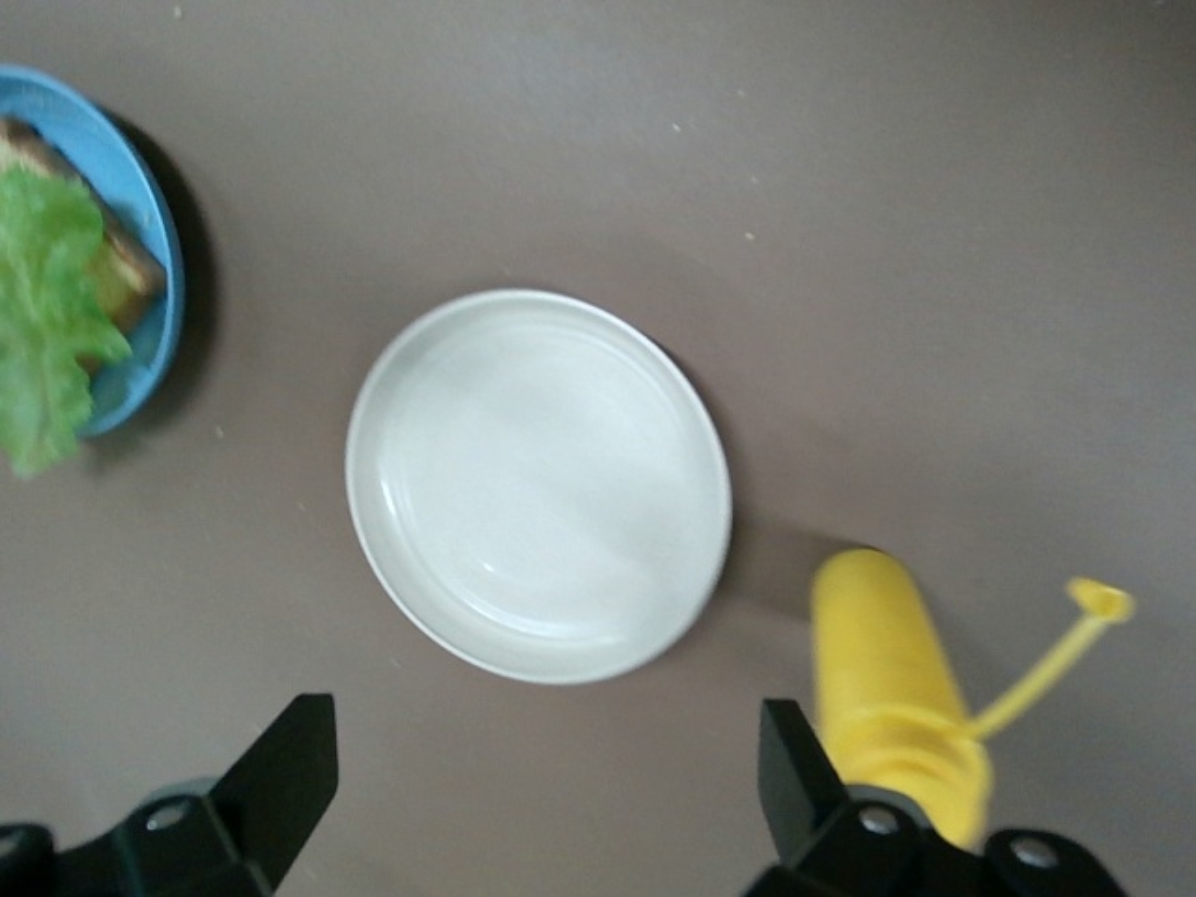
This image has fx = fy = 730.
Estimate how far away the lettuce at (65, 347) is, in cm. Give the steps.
True size: about 15.4 cm
Edge pixels: (65, 180), (65, 456)
Size in pixels = 456 - 180 = 276 px
Depth = focal length * true size / size in pixels = 730 * 15.4 / 276 = 40.7 cm
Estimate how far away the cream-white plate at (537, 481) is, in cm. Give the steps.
True size: about 19.7 cm
Edge pixels: (359, 397), (717, 576)
Size in pixels = sqrt((717 - 359)^2 + (576 - 397)^2) = 400 px
Depth = focal length * true size / size in pixels = 730 * 19.7 / 400 = 36.0 cm
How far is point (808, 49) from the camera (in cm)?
30.4
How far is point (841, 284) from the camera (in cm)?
32.0
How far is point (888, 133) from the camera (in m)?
0.303
